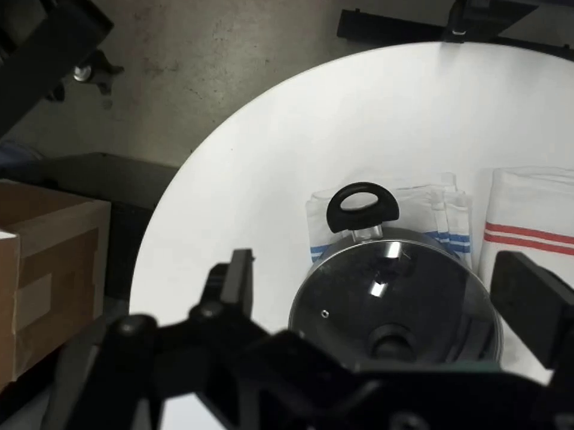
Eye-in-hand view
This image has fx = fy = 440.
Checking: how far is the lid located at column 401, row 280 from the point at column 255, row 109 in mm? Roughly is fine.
302 mm.
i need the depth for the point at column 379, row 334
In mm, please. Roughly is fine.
507 mm.
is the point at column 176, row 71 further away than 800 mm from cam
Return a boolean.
True
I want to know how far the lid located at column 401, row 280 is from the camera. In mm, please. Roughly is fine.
536 mm.
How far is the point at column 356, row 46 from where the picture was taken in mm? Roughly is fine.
1312 mm.
